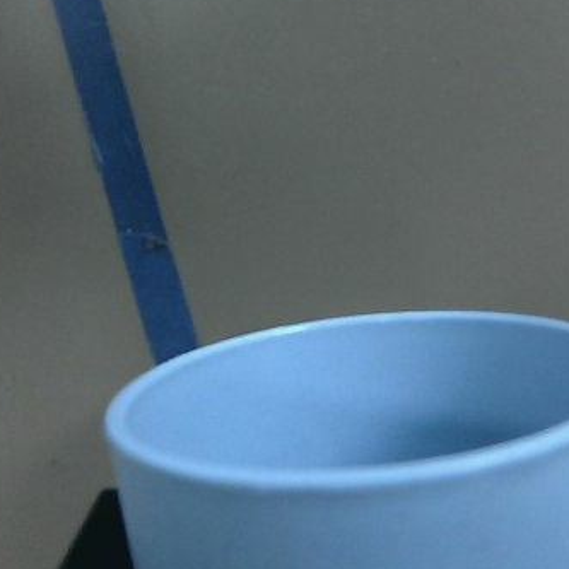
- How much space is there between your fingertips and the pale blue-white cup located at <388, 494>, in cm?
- 6.9 centimetres.
